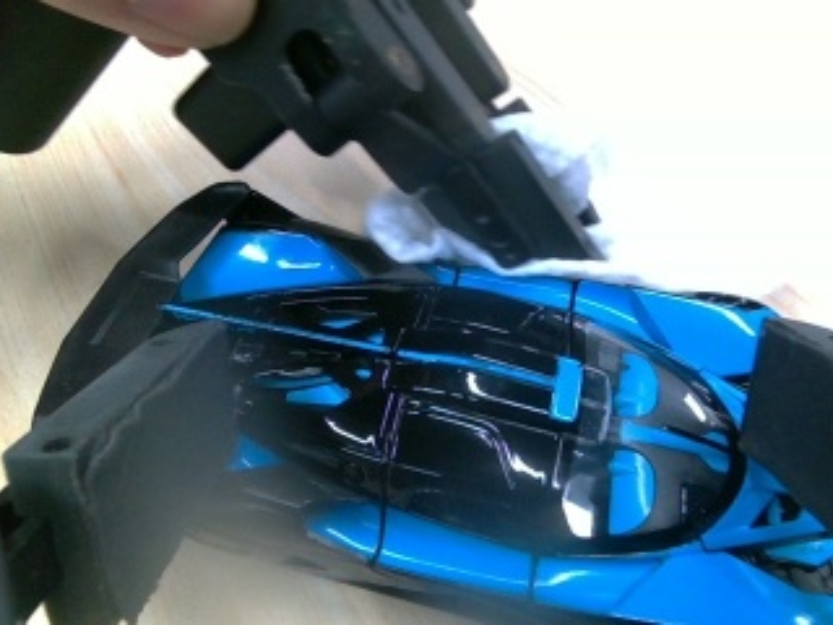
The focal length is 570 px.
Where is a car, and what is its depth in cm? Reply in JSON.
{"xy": [493, 417], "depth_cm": 8.8}
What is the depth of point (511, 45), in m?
0.211
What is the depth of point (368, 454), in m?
0.089
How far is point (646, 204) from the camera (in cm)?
16.1
